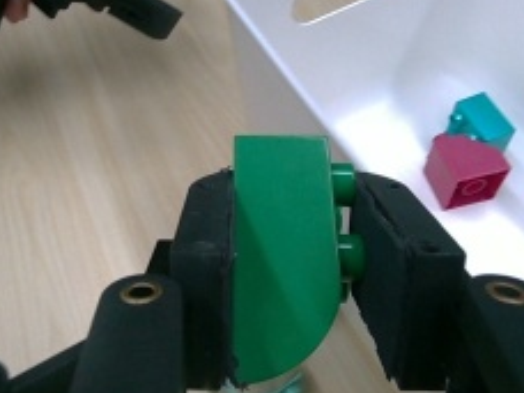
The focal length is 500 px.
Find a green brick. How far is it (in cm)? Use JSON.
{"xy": [283, 253], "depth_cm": 9.3}
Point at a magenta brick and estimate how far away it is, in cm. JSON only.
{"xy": [465, 171], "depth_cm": 26.6}
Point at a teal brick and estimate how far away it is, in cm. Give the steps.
Position in the image: (483, 118)
Edges: (452, 108), (513, 129)
Apparent size = √((513 - 452)² + (129 - 108)²) = 65 px
True size ≈ 3.4 cm
Depth = focal length · true size / apparent size = 500 · 3.4 / 65 = 26.2 cm
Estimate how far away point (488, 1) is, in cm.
28.6
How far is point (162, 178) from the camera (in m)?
0.32
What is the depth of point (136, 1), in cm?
28.9
